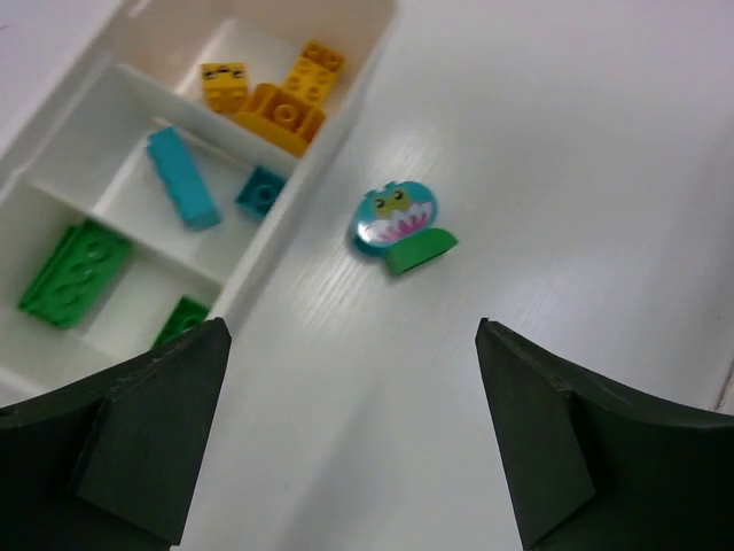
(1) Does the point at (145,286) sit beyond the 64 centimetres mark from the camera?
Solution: No
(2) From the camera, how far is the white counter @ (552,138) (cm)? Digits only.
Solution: 38.4
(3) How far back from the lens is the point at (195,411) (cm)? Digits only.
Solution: 12.3
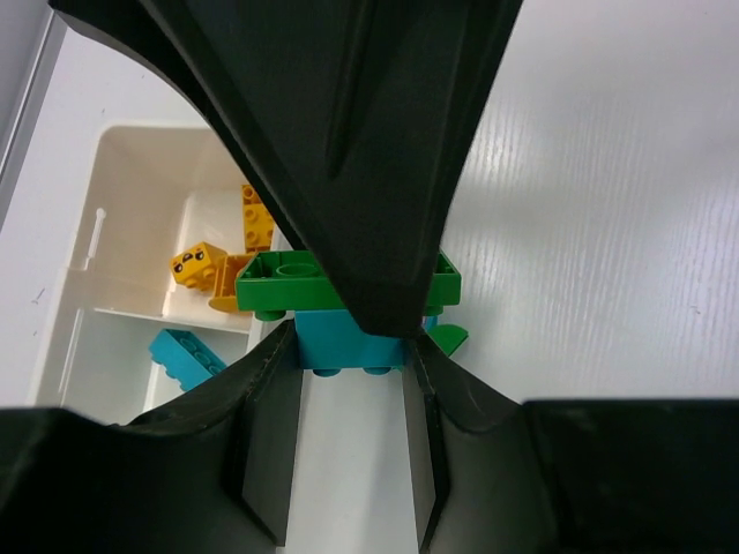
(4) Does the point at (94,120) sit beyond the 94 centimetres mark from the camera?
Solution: No
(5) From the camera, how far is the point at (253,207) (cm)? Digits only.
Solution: 33.4
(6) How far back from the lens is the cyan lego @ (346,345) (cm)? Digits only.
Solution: 13.4
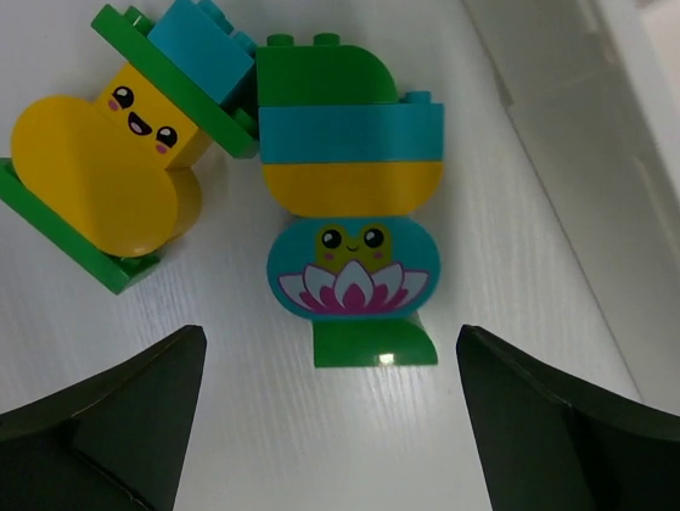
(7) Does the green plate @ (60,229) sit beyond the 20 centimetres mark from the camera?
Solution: No
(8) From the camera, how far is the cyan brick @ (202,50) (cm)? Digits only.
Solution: 15.8
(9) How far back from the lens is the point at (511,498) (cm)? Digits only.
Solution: 10.5
